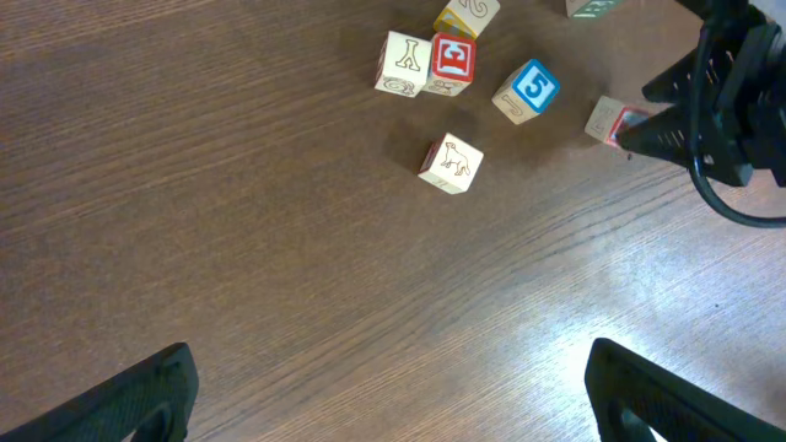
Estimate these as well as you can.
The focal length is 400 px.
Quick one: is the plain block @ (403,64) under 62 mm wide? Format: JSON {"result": true}
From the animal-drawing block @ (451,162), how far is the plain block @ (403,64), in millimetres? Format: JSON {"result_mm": 72}
